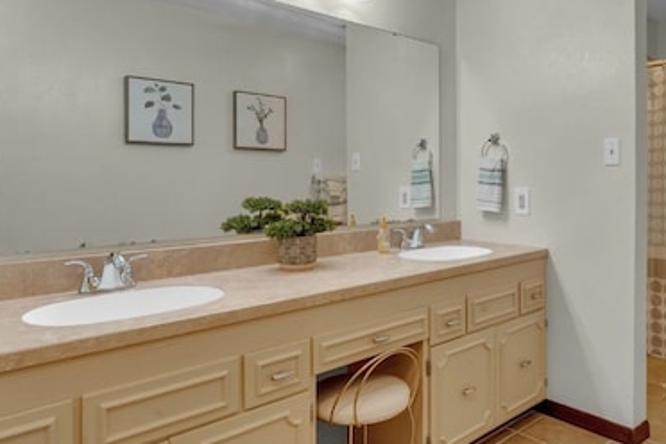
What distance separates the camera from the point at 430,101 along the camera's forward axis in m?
2.64

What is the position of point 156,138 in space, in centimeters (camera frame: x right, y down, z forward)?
(-61, -31, 191)

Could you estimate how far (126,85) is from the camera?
183cm

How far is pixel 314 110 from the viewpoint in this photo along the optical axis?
7.31 feet

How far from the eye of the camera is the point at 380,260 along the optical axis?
2169 millimetres

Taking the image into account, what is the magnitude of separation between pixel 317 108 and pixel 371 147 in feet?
1.18

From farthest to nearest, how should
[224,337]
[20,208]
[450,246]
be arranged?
[450,246]
[20,208]
[224,337]

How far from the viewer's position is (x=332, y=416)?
1.66 meters

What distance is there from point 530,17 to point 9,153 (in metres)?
2.19

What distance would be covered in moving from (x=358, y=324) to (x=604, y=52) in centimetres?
159

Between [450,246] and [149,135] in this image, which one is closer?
[149,135]

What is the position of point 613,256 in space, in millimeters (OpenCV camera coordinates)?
(1255, 160, 2096)

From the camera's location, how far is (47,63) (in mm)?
1710

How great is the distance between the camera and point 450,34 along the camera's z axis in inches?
105

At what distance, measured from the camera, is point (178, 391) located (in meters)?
1.39

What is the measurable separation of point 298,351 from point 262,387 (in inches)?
5.3

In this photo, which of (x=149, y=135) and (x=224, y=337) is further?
(x=149, y=135)

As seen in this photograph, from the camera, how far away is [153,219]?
1926 mm

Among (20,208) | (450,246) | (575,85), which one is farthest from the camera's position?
(450,246)

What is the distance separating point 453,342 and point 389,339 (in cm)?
35

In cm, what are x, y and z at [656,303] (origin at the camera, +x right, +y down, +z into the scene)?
(208, 53, 300)

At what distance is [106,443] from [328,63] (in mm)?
1612

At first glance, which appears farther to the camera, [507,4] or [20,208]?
[507,4]
